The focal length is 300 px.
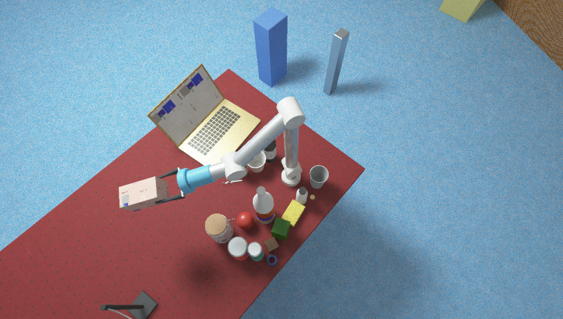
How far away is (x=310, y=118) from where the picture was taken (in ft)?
7.994

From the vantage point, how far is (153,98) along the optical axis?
2533 millimetres

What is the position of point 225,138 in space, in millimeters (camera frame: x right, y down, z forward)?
(-265, -99, 1421)

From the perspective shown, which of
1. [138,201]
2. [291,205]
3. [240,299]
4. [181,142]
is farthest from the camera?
[181,142]

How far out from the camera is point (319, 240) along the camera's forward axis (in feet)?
6.615

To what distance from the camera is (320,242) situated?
79.08 inches

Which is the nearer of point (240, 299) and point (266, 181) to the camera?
point (240, 299)

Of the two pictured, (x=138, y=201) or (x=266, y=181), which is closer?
(x=138, y=201)

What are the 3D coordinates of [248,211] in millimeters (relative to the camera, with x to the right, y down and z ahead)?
(-140, 219, 1281)

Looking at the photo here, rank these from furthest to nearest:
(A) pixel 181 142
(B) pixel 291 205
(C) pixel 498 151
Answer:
(C) pixel 498 151 > (A) pixel 181 142 > (B) pixel 291 205

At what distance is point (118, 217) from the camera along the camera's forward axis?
1271 mm

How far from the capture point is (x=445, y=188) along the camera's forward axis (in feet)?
7.126

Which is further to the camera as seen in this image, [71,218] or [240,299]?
[71,218]

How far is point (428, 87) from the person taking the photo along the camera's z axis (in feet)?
8.428

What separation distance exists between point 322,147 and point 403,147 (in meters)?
1.170

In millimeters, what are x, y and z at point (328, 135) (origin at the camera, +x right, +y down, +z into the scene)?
(367, -185, 2366)

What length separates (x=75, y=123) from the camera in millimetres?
2425

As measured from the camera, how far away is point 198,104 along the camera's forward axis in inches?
55.80

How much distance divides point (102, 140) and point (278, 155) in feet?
5.549

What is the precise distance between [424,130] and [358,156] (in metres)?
0.590

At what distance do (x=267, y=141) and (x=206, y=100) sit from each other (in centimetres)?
67.7

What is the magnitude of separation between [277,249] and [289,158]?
0.382m

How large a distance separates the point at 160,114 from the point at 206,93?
0.807ft
